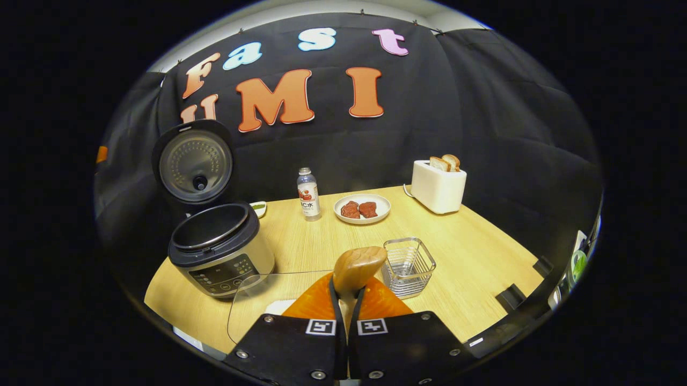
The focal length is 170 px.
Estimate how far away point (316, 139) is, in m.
0.72
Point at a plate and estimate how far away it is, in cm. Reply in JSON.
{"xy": [363, 197], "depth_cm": 69.9}
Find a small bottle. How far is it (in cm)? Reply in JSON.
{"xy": [306, 183], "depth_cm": 54.3}
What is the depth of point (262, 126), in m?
0.66
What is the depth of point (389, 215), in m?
0.58
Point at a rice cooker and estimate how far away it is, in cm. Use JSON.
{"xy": [218, 250], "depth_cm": 21.8}
